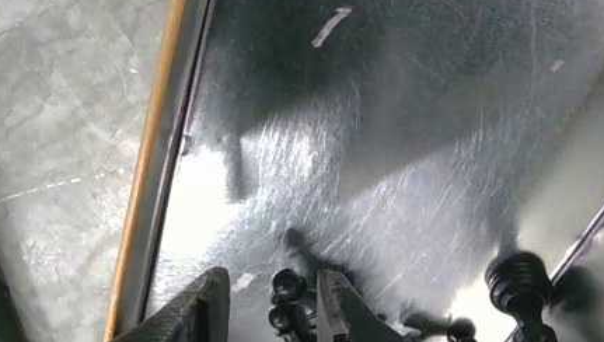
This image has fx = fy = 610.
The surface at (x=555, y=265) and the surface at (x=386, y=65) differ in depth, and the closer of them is the surface at (x=386, y=65).
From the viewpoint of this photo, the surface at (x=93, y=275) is 188 mm away.
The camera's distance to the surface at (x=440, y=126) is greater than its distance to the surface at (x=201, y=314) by 34 mm.
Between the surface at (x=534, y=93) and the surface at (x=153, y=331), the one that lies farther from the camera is the surface at (x=534, y=93).
